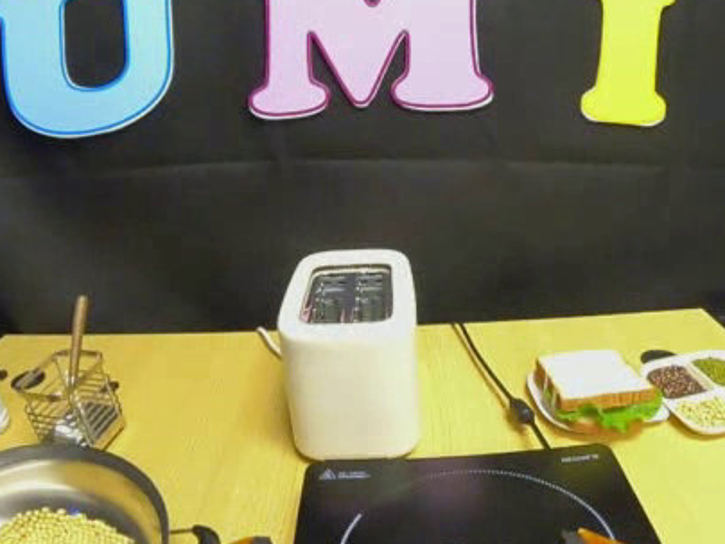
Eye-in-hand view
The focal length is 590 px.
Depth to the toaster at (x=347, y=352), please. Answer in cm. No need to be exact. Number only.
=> 49
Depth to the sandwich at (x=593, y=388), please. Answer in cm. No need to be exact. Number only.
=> 55
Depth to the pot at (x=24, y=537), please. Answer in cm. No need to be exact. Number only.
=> 42
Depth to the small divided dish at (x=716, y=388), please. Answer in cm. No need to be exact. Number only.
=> 57
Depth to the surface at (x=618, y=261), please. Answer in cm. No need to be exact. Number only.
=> 97
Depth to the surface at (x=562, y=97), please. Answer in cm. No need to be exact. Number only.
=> 85
